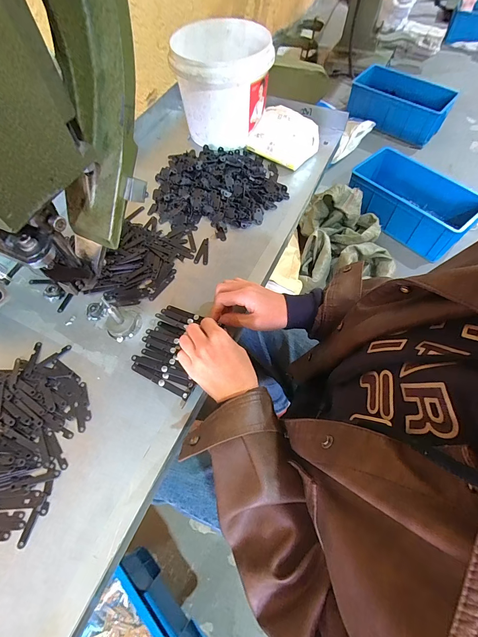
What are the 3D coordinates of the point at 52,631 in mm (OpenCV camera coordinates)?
(-178, 299, 291)

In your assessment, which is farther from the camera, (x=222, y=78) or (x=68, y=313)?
(x=222, y=78)

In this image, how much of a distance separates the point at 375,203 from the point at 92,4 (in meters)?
1.565

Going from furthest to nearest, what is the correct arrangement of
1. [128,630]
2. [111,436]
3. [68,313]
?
[128,630] > [68,313] > [111,436]

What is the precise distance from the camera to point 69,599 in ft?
0.986

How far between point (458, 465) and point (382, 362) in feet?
0.347

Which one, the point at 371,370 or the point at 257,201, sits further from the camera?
the point at 257,201

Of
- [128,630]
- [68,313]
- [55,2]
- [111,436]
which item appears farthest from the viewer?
[128,630]

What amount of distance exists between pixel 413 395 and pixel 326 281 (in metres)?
1.246

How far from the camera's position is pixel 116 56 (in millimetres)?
230

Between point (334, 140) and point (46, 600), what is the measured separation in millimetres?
841

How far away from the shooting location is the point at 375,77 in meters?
2.077

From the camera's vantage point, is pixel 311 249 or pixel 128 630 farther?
pixel 311 249

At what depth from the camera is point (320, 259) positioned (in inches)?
52.41

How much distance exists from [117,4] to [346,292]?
340mm

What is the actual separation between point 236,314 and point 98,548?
0.298 metres

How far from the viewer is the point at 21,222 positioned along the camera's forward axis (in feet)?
0.698

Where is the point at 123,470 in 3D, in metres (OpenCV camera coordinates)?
(-0.133, 0.176, 0.350)

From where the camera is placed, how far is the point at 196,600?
0.926 meters

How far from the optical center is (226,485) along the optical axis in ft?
0.992

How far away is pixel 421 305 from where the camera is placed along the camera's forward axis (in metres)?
0.240

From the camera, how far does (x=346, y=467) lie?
20.4cm

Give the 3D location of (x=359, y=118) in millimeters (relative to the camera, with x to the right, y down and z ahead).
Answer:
(787, -1303, 1978)
